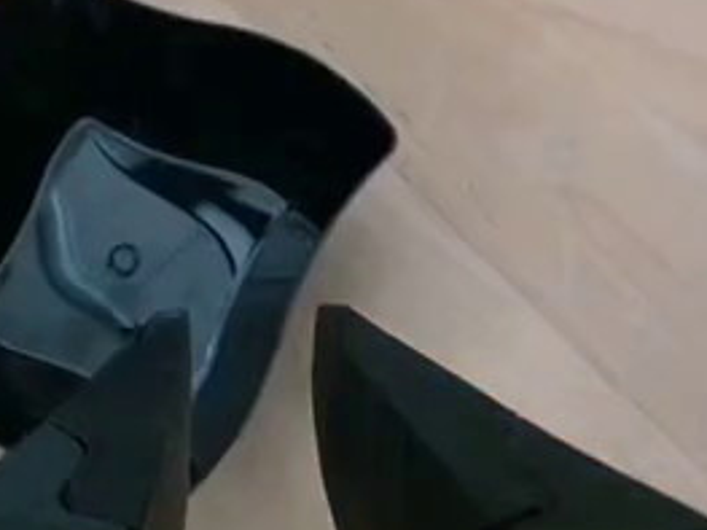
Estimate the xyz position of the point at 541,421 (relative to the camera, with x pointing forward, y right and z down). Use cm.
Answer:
(17.8, 3.4, 2.9)

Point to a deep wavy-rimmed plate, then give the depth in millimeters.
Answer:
[100,230], 182 millimeters

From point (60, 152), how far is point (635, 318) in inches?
4.77

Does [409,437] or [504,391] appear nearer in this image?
[409,437]

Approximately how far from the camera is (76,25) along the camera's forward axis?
167 millimetres

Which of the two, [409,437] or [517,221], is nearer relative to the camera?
[409,437]

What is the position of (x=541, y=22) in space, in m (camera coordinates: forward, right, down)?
(0.202, 0.040, -0.054)

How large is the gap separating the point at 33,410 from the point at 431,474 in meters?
0.118

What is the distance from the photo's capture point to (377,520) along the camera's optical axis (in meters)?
0.086

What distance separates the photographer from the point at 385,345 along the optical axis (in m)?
0.096

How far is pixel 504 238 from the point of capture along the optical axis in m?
0.188

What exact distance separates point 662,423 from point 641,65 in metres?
0.074

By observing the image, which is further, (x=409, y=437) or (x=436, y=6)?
(x=436, y=6)

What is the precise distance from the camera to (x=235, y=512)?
0.175m

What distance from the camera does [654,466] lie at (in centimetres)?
17.6

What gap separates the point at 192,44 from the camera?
160 millimetres

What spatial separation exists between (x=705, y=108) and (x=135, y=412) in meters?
0.156

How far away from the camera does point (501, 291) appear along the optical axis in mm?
185
